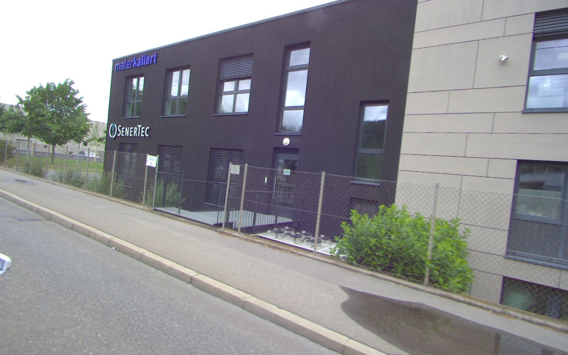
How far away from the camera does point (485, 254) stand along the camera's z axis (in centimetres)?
735

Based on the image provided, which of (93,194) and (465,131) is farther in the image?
(93,194)

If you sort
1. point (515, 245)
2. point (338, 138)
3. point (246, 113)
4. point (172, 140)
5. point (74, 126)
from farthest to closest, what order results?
point (74, 126) > point (172, 140) > point (246, 113) > point (338, 138) > point (515, 245)

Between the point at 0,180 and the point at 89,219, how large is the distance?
29.6 ft

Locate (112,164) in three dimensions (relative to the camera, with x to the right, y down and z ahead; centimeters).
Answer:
(-600, -71, 1012)

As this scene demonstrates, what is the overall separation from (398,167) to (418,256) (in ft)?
13.7

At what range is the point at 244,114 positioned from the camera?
12.0m

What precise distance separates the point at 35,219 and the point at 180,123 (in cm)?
848

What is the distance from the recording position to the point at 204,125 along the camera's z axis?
1335 centimetres

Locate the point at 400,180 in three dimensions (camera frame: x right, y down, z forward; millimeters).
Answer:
(3373, -132, 8527)

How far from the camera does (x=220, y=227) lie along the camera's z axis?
280 inches

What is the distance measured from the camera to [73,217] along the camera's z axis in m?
6.78

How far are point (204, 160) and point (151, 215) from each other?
5.33 meters

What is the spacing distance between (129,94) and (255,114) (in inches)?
410

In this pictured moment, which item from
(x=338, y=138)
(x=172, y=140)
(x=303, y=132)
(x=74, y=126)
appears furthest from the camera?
(x=74, y=126)

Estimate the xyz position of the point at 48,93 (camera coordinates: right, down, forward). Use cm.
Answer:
(-2404, -895, 2966)

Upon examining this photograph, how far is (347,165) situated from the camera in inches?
372

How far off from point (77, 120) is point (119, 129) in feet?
53.2

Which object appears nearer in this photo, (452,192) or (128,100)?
(452,192)

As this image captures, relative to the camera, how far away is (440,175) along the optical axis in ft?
26.1

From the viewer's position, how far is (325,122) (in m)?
9.92

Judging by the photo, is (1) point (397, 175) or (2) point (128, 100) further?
(2) point (128, 100)

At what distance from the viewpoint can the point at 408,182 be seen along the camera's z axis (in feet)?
27.5
